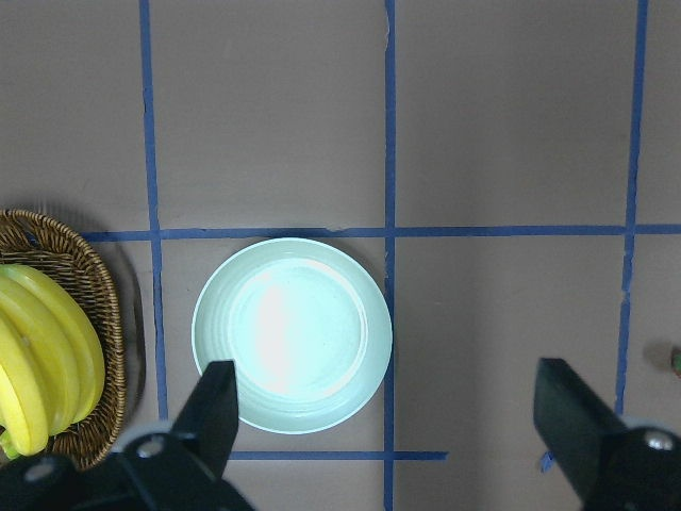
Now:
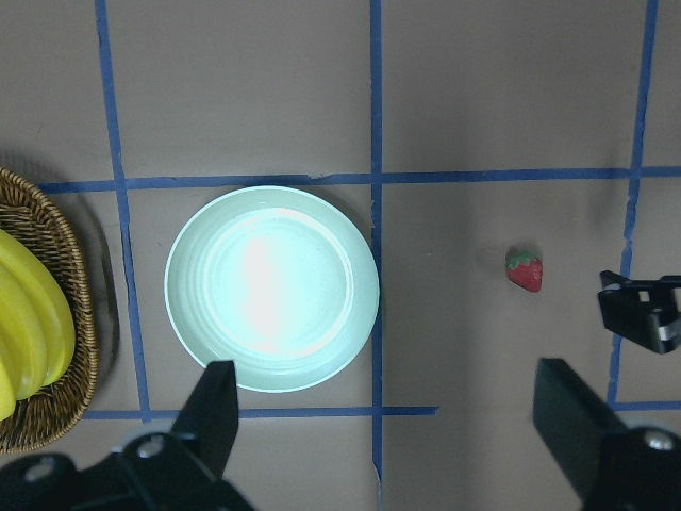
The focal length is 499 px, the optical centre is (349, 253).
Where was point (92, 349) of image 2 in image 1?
[120, 388]
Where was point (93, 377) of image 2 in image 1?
[119, 415]
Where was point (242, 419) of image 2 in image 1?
[258, 460]
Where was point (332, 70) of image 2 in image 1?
[351, 136]
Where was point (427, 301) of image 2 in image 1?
[437, 348]
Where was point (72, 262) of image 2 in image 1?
[108, 305]
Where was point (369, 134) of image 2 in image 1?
[384, 192]
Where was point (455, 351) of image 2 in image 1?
[465, 397]
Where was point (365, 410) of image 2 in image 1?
[377, 454]
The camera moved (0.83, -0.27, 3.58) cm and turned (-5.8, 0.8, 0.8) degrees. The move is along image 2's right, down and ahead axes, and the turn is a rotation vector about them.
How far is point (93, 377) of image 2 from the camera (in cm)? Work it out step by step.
In image 1: (119, 415)
Lens distortion: small
Without the rotation = (119, 415) rotated by (5.8, -0.8, -0.8) degrees = (119, 365)
Parallax in x = 119 - 93 = 26 px
Pixels from centre = 119 - 349 = -230 px
Depth = (focal length * move right - pixels from centre * move ahead) / parallax = (499 * 0.83 - (-230) * 3.58) / 26 = (414.17 - (-823.4)) / 26 = 1237.57 / 26 = 47.6 cm
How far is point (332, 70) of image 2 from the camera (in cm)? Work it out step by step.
In image 1: (351, 136)
Lens distortion: small
Without the rotation = (351, 136) rotated by (5.8, -0.8, -0.8) degrees = (342, 81)
Parallax in y = 81 - 70 = 11 px
Pixels from centre = 81 - 253 = -172 px
Depth = (focal length * move down - pixels from centre * move ahead) / parallax = (499 * (-0.27) - (-172) * 3.58) / 11 = (-134.73 - (-615.76)) / 11 = 481.03 / 11 = 43.7 cm
